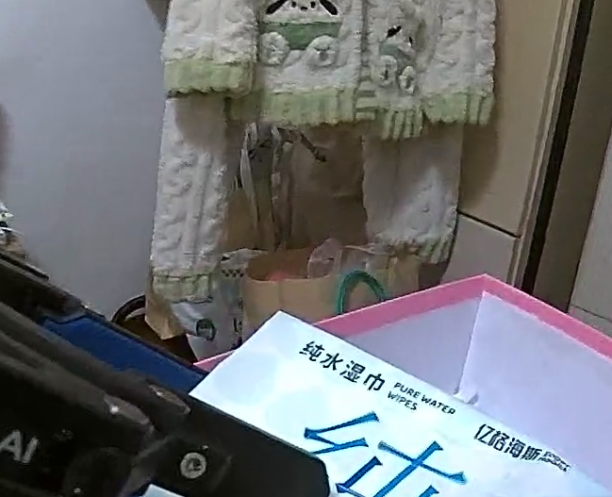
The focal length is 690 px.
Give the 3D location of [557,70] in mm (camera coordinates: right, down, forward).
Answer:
(424, -328, 1157)

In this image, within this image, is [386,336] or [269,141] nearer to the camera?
[386,336]

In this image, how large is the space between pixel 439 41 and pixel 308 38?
0.248 metres

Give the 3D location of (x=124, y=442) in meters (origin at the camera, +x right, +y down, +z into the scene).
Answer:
(-0.025, 0.026, 0.092)

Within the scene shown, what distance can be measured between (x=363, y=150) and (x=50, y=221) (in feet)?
2.420

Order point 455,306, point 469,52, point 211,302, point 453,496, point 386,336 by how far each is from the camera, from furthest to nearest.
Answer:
point 211,302
point 469,52
point 455,306
point 386,336
point 453,496

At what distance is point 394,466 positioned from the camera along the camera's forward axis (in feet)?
0.470

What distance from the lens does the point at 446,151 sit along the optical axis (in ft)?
4.215

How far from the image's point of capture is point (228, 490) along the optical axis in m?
0.122

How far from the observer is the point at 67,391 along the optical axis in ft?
0.288

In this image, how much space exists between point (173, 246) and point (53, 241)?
59.8 cm

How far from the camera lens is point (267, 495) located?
0.415ft

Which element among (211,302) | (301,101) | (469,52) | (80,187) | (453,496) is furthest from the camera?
(80,187)

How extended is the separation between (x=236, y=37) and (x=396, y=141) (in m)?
0.434

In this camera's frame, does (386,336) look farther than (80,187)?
No

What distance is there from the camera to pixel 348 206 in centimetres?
150.7

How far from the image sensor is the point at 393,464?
0.143 m

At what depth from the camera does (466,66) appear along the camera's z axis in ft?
3.679

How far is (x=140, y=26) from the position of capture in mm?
1515

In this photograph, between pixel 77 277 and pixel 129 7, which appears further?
pixel 77 277

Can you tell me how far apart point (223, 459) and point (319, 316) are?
1081 mm

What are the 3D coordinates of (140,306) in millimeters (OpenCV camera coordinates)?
(-418, 136, 1751)
